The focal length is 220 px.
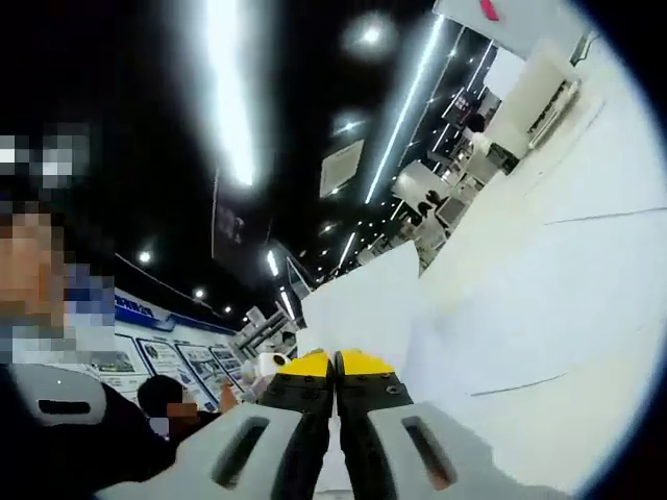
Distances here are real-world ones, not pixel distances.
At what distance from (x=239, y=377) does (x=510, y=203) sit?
405.3cm

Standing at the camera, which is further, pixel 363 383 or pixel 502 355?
pixel 502 355

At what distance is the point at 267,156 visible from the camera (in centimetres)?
244.5

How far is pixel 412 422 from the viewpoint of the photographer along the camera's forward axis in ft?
0.168

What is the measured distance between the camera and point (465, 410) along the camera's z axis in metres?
0.100

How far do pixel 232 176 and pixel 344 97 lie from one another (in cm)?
250.4

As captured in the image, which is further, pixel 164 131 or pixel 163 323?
pixel 163 323

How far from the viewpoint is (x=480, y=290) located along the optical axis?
0.234 m

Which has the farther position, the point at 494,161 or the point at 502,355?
the point at 494,161

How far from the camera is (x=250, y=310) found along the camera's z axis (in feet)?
15.494

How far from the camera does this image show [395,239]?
4958mm

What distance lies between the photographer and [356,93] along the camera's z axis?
97.88 inches

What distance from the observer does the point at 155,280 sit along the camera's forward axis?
7.526 ft

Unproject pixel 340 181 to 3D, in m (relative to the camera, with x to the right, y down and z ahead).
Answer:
(0.107, -1.267, 3.751)

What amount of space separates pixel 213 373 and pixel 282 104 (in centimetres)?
353.8

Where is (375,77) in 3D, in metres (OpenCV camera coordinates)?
(0.606, -2.572, 2.408)

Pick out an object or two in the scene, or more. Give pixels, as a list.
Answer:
- seated person (167, 401)
- raised sheet (360, 302)

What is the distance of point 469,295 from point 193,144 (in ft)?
7.694
